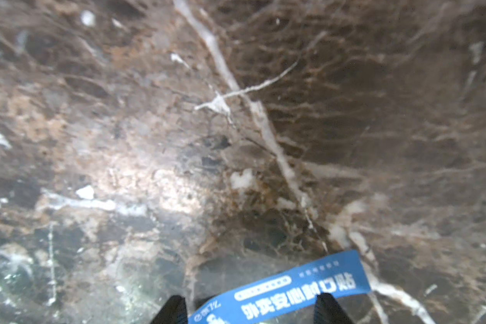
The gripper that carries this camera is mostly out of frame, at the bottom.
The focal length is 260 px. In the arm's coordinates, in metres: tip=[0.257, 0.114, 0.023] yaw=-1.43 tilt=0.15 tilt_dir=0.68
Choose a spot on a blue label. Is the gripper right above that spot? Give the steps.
Blue label: pixel (286, 292)
Where the gripper would land: (254, 277)
Error right in the image ~ 0.013 m
Error up in the image ~ -0.006 m
Image right, in the arm's axes = (cos(yaw), sin(yaw)) = (cos(-1.43), sin(-1.43)) = (0.140, -0.990)
Image up, in the arm's axes = (-sin(yaw), cos(yaw)) = (0.990, 0.140)
Move = error right * image right + error up * image up = 0.013 * (0.140, -0.990) + (-0.006) * (0.990, 0.140) = (-0.004, -0.014) m
Target = tip + move = (0.257, 0.114) + (-0.004, -0.014) = (0.253, 0.100) m
Length of the move = sqrt((-0.004)**2 + (-0.014)**2) = 0.015 m
Lined up (within 0.02 m)? 0.015 < 0.02, so yes
